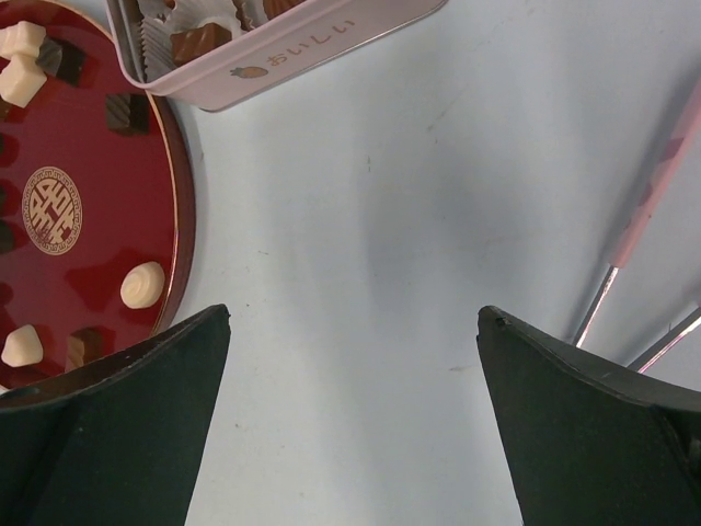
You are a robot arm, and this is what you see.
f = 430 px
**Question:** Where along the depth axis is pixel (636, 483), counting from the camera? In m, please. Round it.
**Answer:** 0.07

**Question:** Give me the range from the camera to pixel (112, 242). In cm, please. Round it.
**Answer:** 32

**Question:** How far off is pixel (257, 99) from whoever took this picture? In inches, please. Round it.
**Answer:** 11

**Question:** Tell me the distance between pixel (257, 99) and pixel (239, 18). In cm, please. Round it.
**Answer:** 5

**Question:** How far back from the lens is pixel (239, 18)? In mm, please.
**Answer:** 235

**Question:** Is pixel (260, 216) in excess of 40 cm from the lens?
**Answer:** no

